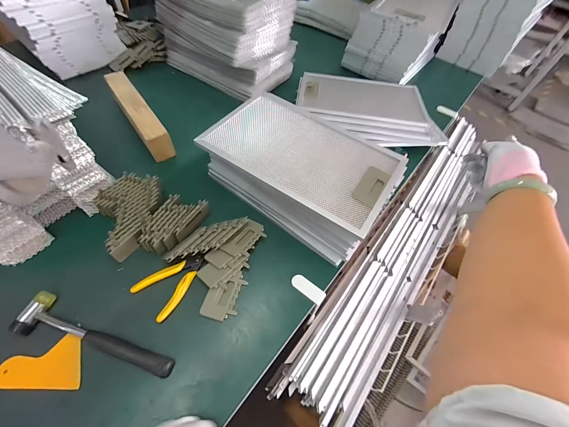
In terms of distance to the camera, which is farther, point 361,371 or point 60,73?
point 60,73

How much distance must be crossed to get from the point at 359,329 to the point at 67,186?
2.052ft

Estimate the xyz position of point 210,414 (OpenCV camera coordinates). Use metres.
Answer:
(-0.099, 0.267, 0.343)

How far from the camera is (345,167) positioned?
46.2cm

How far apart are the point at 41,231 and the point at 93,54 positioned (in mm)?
579

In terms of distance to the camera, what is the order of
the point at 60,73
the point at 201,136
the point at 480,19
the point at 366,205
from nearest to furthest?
the point at 366,205
the point at 201,136
the point at 60,73
the point at 480,19

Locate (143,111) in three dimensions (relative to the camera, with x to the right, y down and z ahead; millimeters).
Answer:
(-319, -231, 585)

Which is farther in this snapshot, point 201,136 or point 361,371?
point 361,371

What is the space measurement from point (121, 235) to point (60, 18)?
62.0 centimetres

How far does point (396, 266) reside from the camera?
64.7cm

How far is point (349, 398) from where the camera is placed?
1.668ft

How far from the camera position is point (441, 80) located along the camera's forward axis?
998mm

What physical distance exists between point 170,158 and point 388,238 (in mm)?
573

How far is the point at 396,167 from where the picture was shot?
0.464 meters

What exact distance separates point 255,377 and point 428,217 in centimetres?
63.2

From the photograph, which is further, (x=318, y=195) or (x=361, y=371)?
(x=361, y=371)

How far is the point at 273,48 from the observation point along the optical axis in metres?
0.696

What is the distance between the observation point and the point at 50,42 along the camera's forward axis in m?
0.645

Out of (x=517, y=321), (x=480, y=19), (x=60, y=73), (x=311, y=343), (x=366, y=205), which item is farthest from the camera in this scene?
(x=480, y=19)

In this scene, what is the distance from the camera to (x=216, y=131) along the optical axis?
48.8 cm

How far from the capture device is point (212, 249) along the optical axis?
0.454 meters

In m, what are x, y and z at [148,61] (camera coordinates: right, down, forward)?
(-0.414, -0.464, 0.789)

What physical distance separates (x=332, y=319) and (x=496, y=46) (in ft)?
3.310
